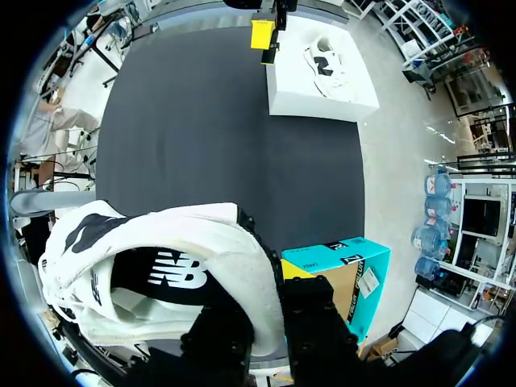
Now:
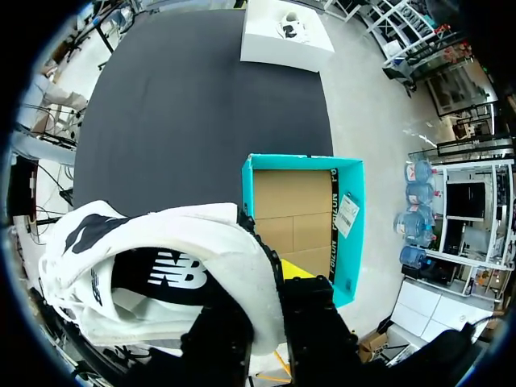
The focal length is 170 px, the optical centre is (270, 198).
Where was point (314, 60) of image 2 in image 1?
[354, 114]
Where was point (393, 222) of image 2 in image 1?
[410, 235]
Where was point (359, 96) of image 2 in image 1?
[382, 106]
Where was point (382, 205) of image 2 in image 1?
[401, 220]
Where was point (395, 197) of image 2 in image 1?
[414, 210]
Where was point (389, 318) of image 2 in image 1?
[401, 324]
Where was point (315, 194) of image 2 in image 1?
hidden
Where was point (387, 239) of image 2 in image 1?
[404, 252]
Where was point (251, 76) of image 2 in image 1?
[285, 139]
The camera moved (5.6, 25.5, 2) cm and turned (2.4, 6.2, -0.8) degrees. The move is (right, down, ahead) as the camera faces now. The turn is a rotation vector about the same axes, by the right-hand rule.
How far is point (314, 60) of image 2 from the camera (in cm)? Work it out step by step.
Match in image 1: (354, 114)
Lens distortion: too large to triangulate
Depth: about 44.4 cm
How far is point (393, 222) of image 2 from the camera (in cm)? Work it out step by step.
Match in image 1: (410, 235)
Lens distortion: too large to triangulate
Depth: about 167.3 cm
